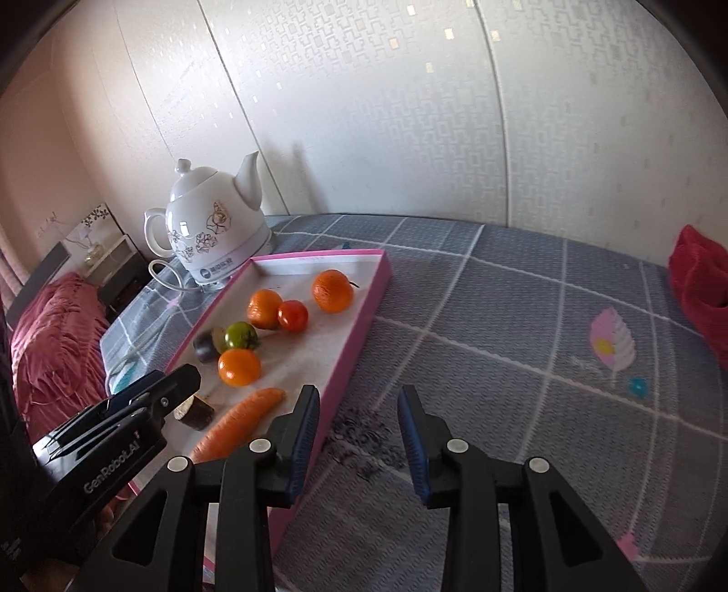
- Set the gripper width for the red cherry tomato at pixel (291, 311): how wide is it?
- 3 centimeters.
- Out of the green fruit at pixel (241, 336) and the carrot, which one is the farther away?
- The green fruit.
- How far away does the red cherry tomato at pixel (291, 311) sit from the point where this was shot?
- 25 centimeters.
